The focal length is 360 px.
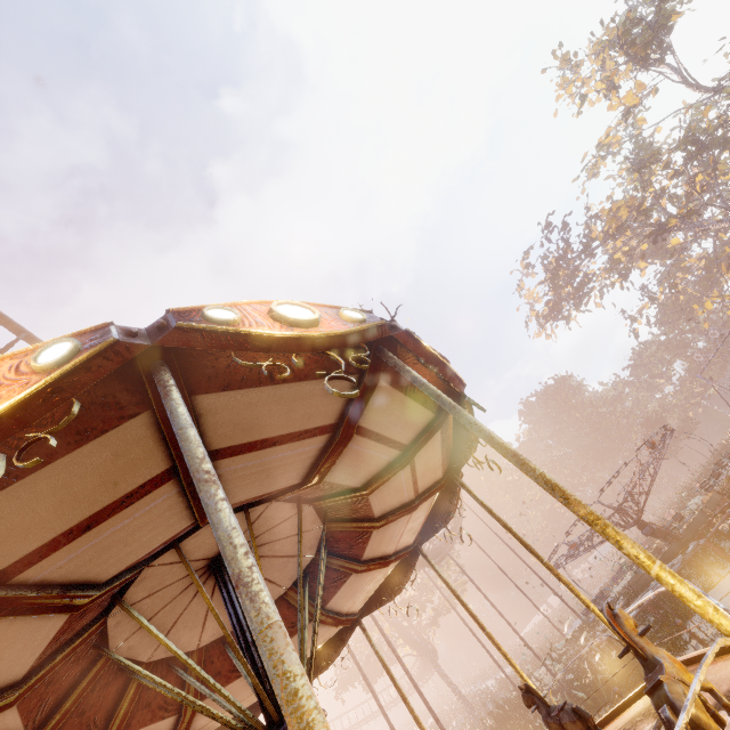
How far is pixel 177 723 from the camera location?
16.5 feet

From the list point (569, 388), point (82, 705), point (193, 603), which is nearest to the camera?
point (82, 705)

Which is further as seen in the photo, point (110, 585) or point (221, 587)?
point (221, 587)

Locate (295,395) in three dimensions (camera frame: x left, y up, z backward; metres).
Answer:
(0.60, -0.26, -3.17)

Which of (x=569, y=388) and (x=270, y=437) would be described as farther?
(x=569, y=388)

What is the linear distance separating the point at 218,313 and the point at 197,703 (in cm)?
399

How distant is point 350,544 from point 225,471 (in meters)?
3.44

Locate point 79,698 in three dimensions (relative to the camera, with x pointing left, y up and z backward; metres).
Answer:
(3.02, -3.53, -3.86)

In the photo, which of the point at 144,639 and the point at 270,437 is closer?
the point at 270,437

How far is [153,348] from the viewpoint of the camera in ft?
7.68

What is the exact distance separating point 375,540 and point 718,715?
4.07 meters

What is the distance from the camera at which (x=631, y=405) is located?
65750mm

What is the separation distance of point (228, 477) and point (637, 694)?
5.77m

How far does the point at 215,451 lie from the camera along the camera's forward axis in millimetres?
2926

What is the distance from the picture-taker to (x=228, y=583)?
460cm

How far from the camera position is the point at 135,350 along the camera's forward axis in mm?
2182

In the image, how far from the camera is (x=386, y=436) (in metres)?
4.34

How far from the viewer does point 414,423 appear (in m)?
4.63

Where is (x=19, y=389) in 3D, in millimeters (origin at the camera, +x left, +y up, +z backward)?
(1809, -129, -1914)

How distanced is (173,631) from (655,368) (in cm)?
8768

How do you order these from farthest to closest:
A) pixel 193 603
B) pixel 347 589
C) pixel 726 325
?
pixel 726 325 > pixel 347 589 > pixel 193 603

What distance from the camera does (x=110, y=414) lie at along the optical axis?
92.7 inches

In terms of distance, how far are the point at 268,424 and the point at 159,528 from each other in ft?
4.04
